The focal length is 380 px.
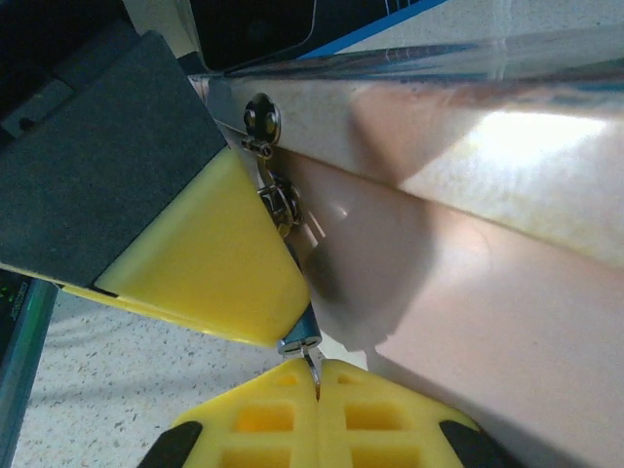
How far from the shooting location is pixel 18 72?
0.08 metres

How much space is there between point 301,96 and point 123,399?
23.0 cm

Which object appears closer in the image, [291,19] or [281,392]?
[281,392]

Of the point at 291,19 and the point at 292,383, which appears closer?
the point at 292,383

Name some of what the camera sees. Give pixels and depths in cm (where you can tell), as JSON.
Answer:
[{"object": "thin key", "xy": [312, 366], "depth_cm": 8.6}, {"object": "pink illustrated box", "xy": [507, 293]}]

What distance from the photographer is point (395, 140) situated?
54 mm

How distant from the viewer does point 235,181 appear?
7.4cm

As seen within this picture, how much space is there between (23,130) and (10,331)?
318 mm

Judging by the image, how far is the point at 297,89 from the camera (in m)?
0.07

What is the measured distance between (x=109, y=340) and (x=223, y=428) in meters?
0.25

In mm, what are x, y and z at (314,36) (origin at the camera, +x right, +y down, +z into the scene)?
(2, -316, 595)

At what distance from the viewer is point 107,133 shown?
0.07 m

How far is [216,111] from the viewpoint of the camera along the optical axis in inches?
4.82

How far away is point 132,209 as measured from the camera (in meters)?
0.07

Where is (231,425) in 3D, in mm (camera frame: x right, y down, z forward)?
(-14, 32, 65)

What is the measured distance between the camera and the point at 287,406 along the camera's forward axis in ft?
0.23

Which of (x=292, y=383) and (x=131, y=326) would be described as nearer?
(x=292, y=383)
